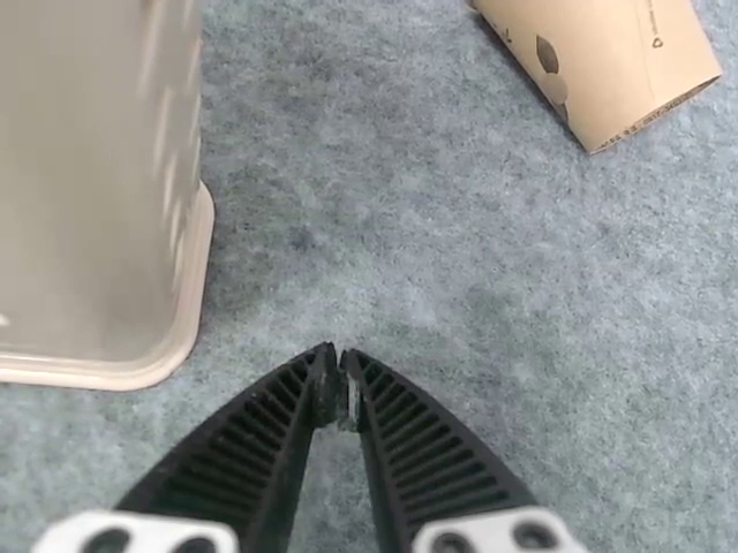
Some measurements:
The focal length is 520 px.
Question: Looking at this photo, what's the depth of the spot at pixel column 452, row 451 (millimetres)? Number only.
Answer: 93

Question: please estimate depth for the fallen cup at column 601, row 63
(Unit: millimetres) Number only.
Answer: 194

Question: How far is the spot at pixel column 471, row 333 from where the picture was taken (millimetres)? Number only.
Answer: 183

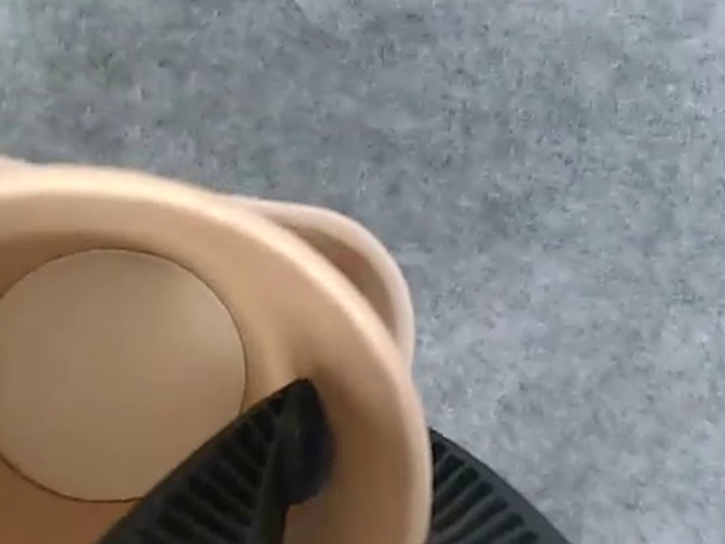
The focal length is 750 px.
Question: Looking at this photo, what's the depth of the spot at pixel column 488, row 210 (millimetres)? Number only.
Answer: 266

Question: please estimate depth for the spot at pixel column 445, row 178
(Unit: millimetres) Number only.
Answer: 264

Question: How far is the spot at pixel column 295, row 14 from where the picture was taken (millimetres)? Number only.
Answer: 257

